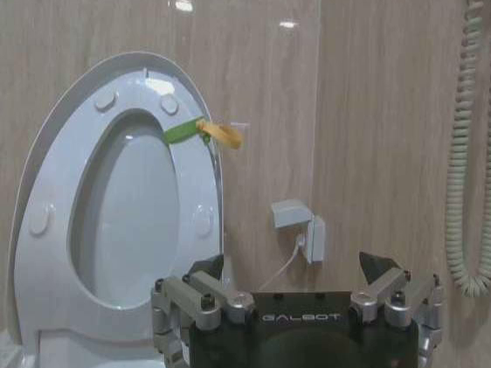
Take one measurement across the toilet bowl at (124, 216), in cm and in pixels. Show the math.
Real span: about 38.1 cm
Edges: (15, 216), (221, 216)
Apparent span = 221 - 15 = 206 px
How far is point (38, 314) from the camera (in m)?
0.511
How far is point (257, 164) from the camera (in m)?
0.944
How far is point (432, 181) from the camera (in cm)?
41.7
